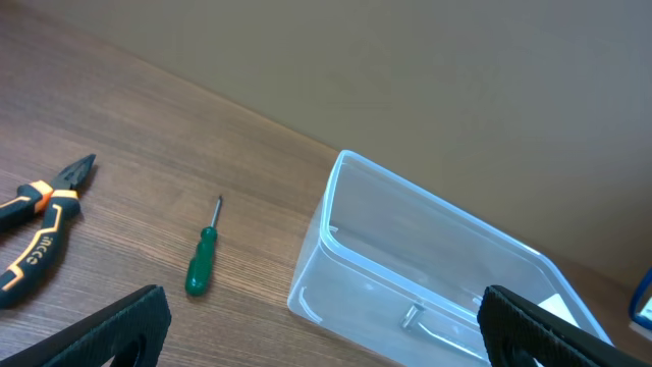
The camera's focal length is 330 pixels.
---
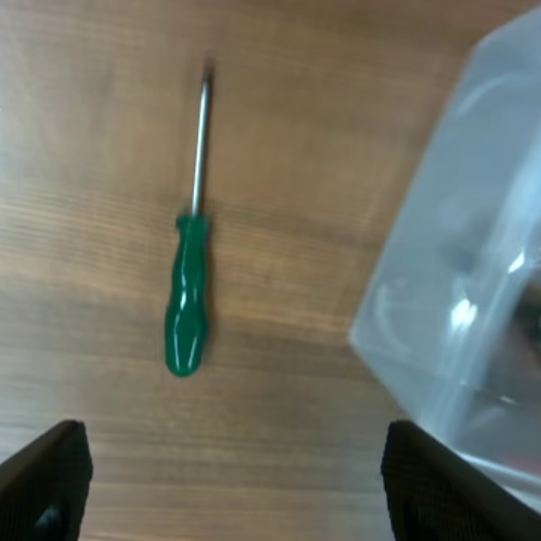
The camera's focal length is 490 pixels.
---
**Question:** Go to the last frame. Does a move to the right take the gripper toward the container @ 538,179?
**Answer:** Yes.

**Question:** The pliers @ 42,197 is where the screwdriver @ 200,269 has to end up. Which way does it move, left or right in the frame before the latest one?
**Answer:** left

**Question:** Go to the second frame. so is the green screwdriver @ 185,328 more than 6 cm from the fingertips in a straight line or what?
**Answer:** Yes.

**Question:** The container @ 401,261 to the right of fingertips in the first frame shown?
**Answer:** Yes.

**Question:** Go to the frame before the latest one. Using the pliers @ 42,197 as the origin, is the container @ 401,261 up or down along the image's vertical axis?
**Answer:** down

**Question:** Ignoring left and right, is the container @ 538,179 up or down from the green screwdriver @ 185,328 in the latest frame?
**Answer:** up

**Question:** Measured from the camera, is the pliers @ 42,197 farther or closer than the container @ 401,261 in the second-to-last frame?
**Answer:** closer

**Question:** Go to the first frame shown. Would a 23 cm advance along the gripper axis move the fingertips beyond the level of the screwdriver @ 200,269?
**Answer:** Yes.

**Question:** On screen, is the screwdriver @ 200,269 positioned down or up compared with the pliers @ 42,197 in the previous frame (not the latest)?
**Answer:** down

